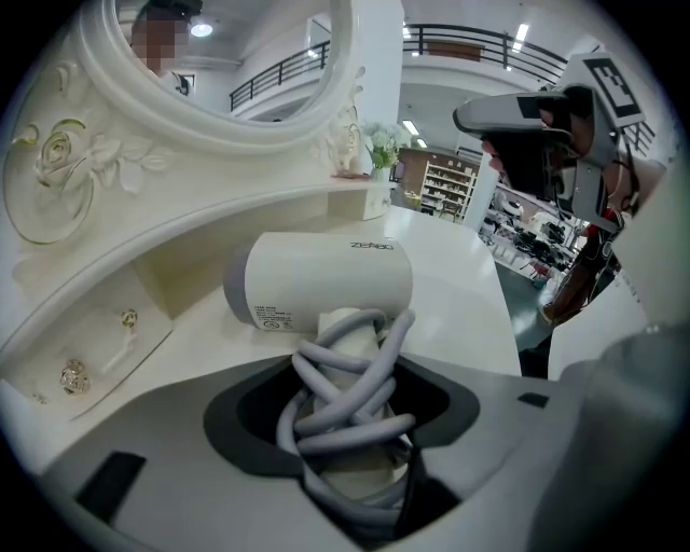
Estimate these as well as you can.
Q: depth of the barrel @ (x=322, y=284)
Use inches.
A: About 3.5 in.
Q: What's the straight distance from point (x=292, y=400) over to the barrel @ (x=322, y=284)? Use inches.
A: About 2.6 in.
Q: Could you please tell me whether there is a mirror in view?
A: Yes, there is a mirror in an ornate white frame.
Q: Find how much deeper point (x=357, y=129) is than point (x=311, y=151) in this image. Use inches.
A: About 3.1 in.
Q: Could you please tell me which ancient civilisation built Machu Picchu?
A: The Inca civilisation
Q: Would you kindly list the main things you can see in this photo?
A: I can see a hair dryer with a wrapped cord, a white vanity table with a mirror, a vase of flowers, shelves, a railing, gripper parts and a partly visible person.
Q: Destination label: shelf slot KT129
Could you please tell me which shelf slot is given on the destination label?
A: The destination label gives shelf slot KT129.
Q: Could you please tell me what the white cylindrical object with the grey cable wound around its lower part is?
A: It looks like a hair dryer.
